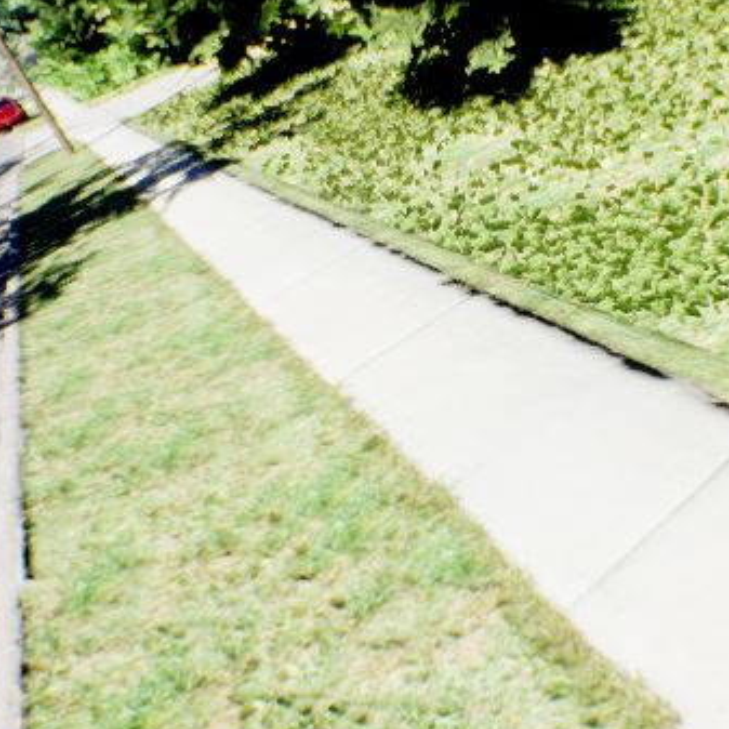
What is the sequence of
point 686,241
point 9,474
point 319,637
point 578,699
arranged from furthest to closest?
point 9,474 > point 686,241 > point 319,637 > point 578,699

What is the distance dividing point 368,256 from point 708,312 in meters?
2.98

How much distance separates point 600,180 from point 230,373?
3313 mm

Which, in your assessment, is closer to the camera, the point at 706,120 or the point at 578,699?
the point at 578,699

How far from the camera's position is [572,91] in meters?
7.63

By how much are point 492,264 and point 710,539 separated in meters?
2.86

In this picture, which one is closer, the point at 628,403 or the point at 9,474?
the point at 628,403

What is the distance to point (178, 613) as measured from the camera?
3.42m

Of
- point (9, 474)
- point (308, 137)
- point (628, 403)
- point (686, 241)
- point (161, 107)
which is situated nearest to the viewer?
point (628, 403)

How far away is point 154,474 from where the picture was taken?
4457 millimetres

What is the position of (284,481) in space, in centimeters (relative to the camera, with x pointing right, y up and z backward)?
(-40, -60, -386)

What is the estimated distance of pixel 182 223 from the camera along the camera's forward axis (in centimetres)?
903

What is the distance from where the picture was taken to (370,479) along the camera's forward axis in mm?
3568

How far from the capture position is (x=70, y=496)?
466 centimetres

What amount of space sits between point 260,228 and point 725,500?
6.00m

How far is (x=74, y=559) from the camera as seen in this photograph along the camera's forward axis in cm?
411

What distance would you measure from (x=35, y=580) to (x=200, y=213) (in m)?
5.95

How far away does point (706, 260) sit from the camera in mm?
3935

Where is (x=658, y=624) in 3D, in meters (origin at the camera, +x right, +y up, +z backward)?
(1.01, -0.87, -2.35)

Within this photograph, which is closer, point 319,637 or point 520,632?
point 520,632

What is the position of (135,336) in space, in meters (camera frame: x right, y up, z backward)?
(-1.99, 0.29, -6.45)

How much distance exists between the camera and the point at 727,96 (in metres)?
5.70

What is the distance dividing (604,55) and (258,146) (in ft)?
19.6
